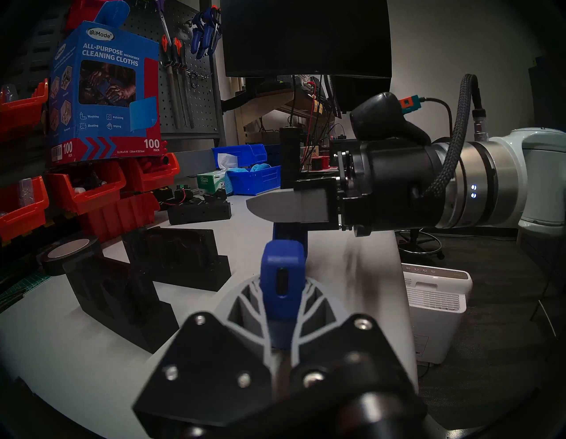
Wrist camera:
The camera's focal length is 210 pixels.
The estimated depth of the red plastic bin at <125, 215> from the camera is 42 cm.
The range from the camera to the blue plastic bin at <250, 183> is 65 cm.
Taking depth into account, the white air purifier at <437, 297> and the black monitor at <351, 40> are 105 cm apart.
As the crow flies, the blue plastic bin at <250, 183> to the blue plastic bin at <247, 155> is 17 cm.
